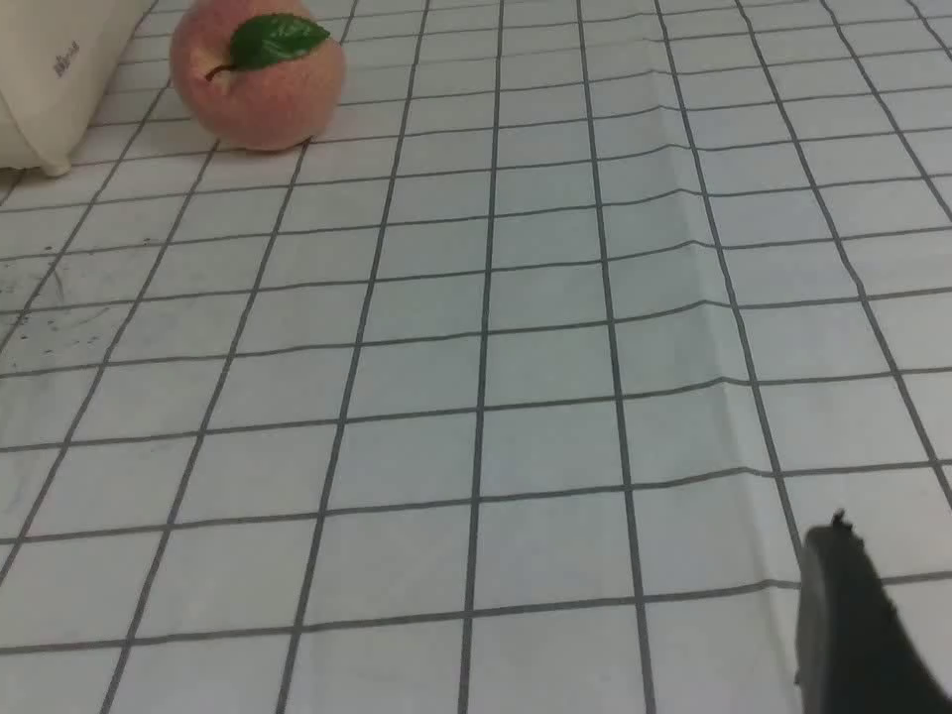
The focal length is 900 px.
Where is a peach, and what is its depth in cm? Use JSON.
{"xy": [266, 107], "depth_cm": 41.9}
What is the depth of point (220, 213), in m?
0.42
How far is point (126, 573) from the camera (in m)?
0.28
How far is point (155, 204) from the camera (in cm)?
42.8
